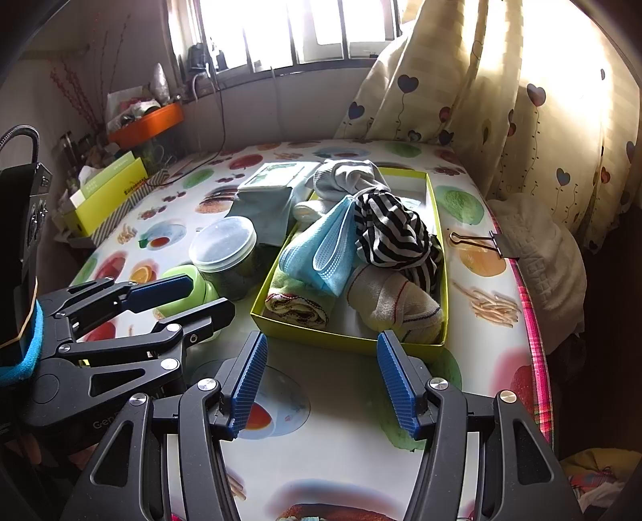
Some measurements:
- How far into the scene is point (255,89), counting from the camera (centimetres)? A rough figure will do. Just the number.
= 55
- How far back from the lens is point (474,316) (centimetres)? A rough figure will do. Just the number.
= 20
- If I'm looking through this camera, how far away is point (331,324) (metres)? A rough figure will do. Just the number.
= 0.21
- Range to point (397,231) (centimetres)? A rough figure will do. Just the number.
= 17
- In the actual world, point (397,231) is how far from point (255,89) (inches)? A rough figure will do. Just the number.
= 27
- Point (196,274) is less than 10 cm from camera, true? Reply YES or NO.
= NO
